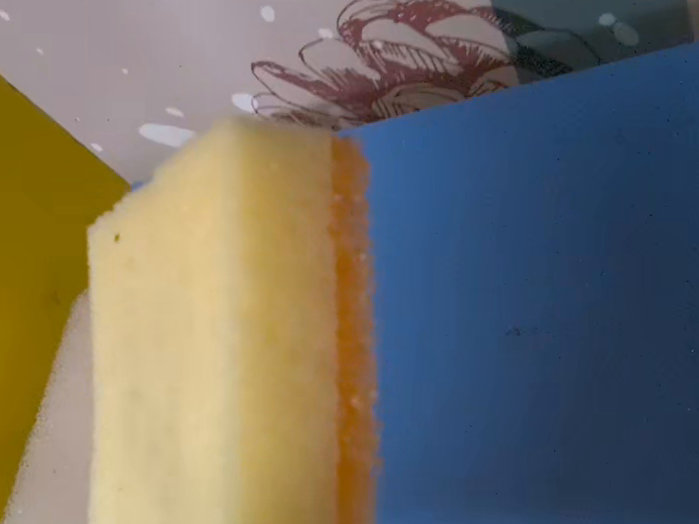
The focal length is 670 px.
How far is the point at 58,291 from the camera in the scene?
0.32 meters

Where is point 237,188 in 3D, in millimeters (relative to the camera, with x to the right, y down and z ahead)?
(-17, -10, 96)

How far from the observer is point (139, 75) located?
495 millimetres

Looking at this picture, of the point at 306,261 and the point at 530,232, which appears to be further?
the point at 530,232

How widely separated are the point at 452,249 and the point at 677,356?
0.251ft

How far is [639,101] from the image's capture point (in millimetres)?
229

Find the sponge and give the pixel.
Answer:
(196, 439)

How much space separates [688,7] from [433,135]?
6.79 inches

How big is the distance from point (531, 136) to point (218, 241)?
0.17 meters

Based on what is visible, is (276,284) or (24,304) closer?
(276,284)

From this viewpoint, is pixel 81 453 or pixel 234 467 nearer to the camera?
pixel 234 467

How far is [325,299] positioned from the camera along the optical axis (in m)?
0.09

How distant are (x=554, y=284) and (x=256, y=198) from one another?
0.459 feet

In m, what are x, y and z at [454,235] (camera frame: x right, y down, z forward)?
(0.035, -0.008, 0.239)

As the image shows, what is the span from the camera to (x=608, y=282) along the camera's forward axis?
0.20m

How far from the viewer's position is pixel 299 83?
18.24 inches

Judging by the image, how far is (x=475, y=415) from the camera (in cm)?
20.4

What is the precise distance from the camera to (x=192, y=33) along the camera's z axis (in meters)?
0.45
